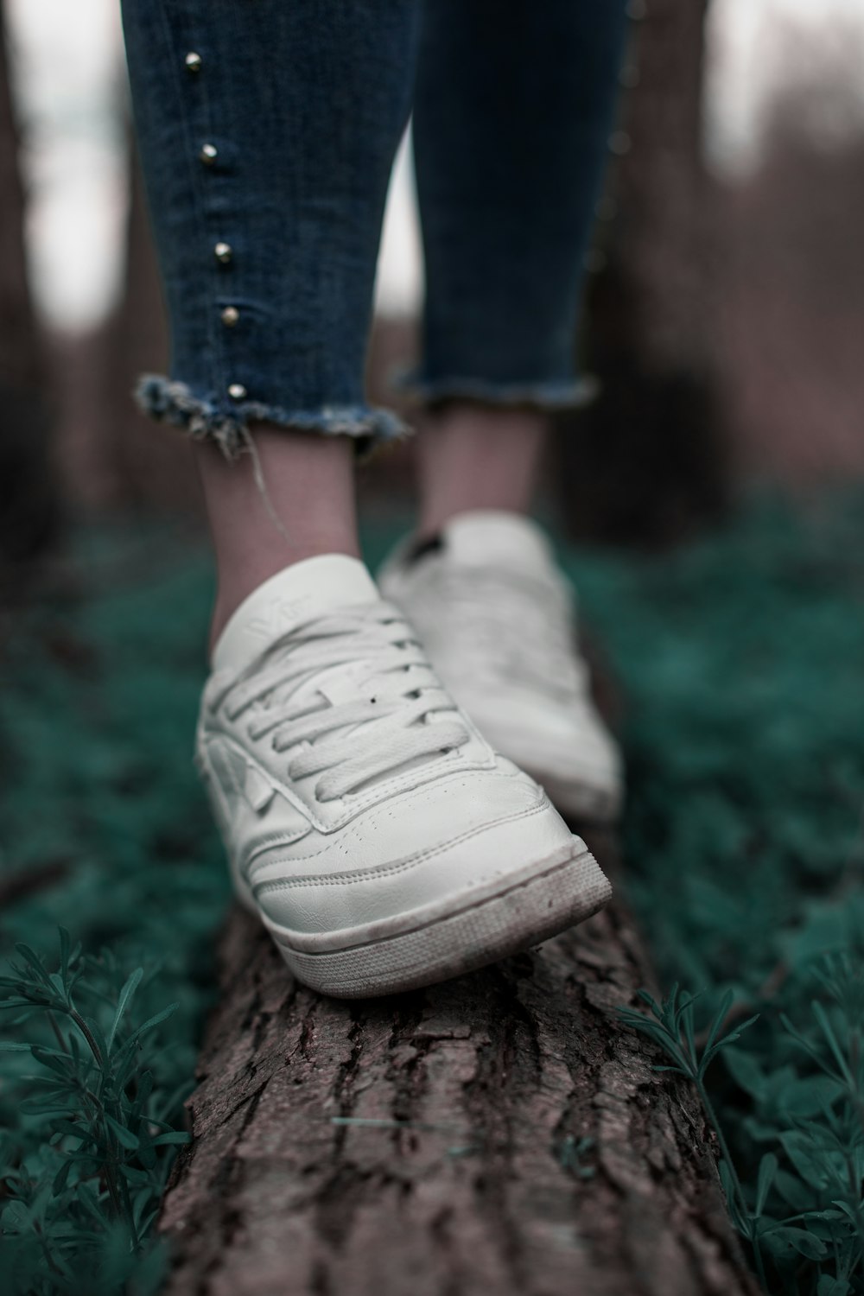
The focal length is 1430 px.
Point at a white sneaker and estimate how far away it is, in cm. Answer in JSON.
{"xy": [371, 796], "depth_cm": 51.4}
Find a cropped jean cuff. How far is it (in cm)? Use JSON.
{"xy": [244, 412], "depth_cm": 56.0}
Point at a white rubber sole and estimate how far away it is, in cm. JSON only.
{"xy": [451, 930], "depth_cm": 47.3}
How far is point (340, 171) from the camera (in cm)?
55.7
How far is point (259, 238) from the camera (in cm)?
55.1
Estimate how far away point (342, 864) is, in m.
0.505
